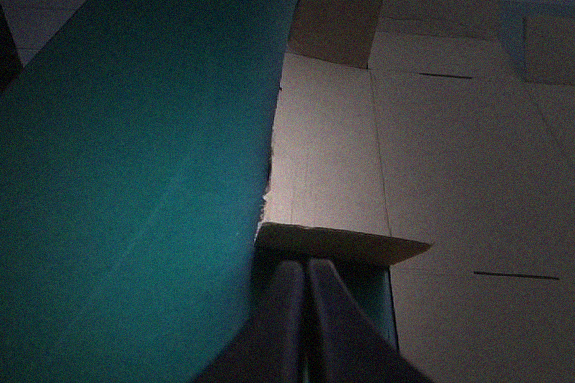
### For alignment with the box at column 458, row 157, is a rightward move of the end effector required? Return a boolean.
True

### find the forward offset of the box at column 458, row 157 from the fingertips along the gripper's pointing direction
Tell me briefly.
32.2 centimeters.

